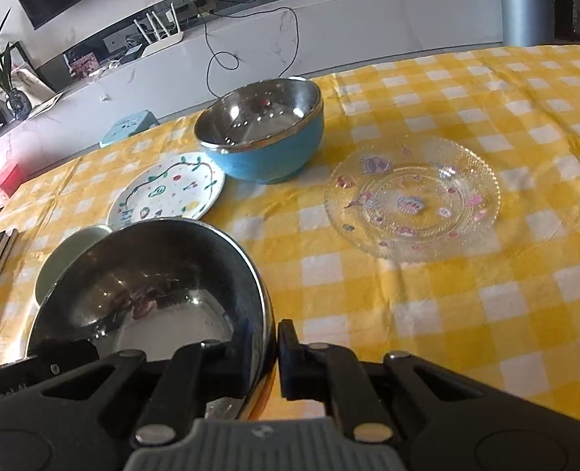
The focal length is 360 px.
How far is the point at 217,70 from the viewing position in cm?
140.6

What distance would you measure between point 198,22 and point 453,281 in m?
1.615

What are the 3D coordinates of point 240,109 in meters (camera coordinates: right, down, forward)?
(-0.049, -0.130, 0.365)

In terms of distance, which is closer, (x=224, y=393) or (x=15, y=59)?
(x=224, y=393)

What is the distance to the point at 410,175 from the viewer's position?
316mm

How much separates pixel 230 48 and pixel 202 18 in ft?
0.934

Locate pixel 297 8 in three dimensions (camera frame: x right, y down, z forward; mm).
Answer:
(43, -881, 1242)

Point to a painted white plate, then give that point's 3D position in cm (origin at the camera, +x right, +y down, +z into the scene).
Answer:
(168, 194), at (-13.3, -4.6, 38.9)

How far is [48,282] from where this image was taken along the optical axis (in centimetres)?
28.6

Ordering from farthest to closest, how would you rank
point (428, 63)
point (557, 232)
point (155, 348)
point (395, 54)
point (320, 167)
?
point (395, 54), point (428, 63), point (320, 167), point (557, 232), point (155, 348)

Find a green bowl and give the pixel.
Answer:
(62, 260)

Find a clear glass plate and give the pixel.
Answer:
[412,199]

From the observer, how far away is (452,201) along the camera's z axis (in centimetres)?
28.4

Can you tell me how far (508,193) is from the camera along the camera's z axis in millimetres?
276

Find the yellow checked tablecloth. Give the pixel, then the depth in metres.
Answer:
(518,302), 0.213 metres

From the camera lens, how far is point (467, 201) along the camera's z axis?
0.912 ft

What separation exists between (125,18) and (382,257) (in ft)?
5.728

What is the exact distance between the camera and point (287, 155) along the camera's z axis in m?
0.314

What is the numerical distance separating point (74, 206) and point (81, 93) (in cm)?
130.5

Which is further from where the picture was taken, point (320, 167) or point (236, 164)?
point (320, 167)

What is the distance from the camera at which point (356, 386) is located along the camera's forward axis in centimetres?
7.4
